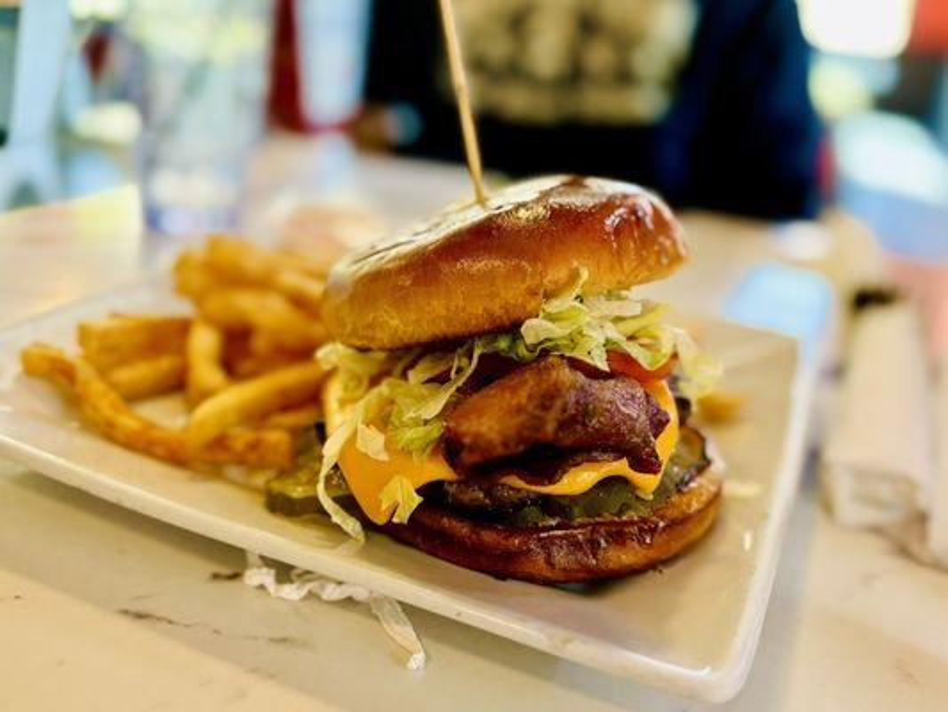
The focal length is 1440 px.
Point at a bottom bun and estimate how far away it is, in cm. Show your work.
Pixel: (566, 540)
Edges: (388, 533), (712, 522)
Size in pixels = √((712 - 388)² + (533 - 522)²) = 324 px
Physical size ≈ 9.6 cm
Depth = focal length × physical size / size in pixels = 1440 × 9.6 / 324 = 42.7 cm
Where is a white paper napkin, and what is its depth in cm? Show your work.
Pixel: (883, 424)
Edges: (874, 525), (891, 305)
Size in pixels = √((891 - 874)² + (525 - 305)²) = 221 px
Physical size ≈ 8.1 cm
Depth = focal length × physical size / size in pixels = 1440 × 8.1 / 221 = 52.8 cm
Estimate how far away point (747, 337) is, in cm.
61.9
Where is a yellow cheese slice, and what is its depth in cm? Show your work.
Pixel: (434, 465)
Edges: (342, 465), (669, 454)
Size in pixels = √((669 - 342)² + (465 - 454)²) = 327 px
Physical size ≈ 10.0 cm
Depth = focal length × physical size / size in pixels = 1440 × 10.0 / 327 = 44.0 cm
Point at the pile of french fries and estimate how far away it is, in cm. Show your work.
Pixel: (207, 362)
Edges: (29, 372), (321, 326)
Size in pixels = √((321 - 29)² + (372 - 326)²) = 296 px
Physical size ≈ 11.2 cm
Depth = focal length × physical size / size in pixels = 1440 × 11.2 / 296 = 54.5 cm
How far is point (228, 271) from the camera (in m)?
0.58
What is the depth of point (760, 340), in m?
0.62
